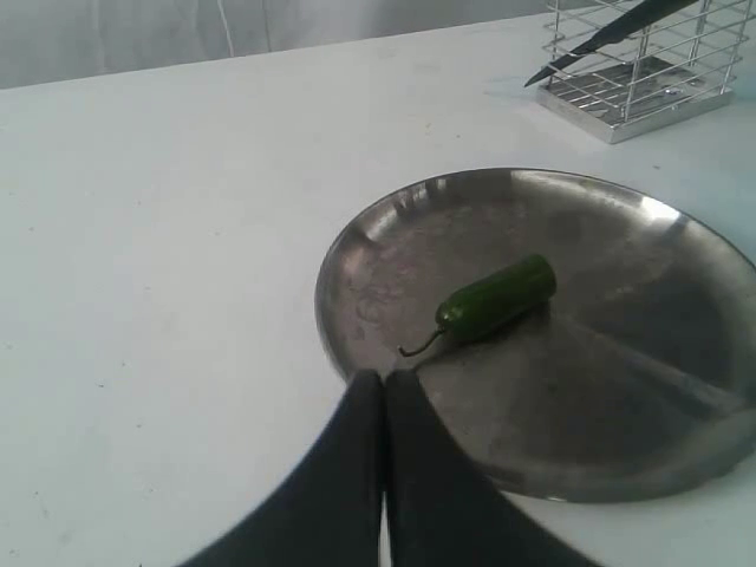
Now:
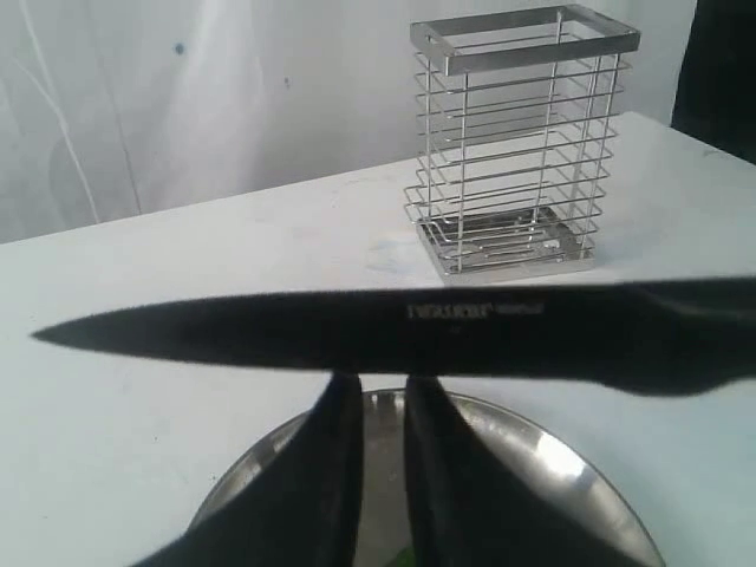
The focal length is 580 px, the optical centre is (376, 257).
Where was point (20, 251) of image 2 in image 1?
[169, 74]
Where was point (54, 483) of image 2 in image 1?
[215, 214]
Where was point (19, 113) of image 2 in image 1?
out of view
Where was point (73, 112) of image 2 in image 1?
out of view
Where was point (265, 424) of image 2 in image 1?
[390, 189]
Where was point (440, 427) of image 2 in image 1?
on the gripper
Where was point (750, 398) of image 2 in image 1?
out of view
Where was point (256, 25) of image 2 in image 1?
out of view
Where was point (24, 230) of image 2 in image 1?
[169, 65]
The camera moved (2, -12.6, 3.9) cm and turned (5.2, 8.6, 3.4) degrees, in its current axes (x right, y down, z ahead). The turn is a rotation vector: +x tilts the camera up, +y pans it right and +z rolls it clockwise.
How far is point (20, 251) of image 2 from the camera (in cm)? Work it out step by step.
In image 1: (169, 74)
Lens distortion: small
Without the rotation = (169, 74) rotated by (-5.2, -8.6, -3.4) degrees = (61, 136)
Shift in y = 136 − 251 = -115 px
Pixels from centre = 136 − 257 = -121 px
Depth = (focal length × move down − pixels from centre × move ahead) / shift = (580 × (-12.6) − (-121) × 3.9) / (-115) = (-7308 − (-471.9)) / (-115) = -6836.1 / (-115) = 59.4 cm
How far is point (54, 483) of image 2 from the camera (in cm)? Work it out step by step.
In image 1: (215, 214)
Lens distortion: small
Without the rotation = (215, 214) rotated by (-5.2, -8.6, -3.4) degrees = (116, 279)
Shift in y = 279 − 483 = -204 px
Pixels from centre = 279 − 257 = 22 px
Depth = (focal length × move down − pixels from centre × move ahead) / shift = (580 × (-12.6) − 22 × 3.9) / (-204) = (-7308 − 85.8) / (-204) = -7393.8 / (-204) = 36.2 cm
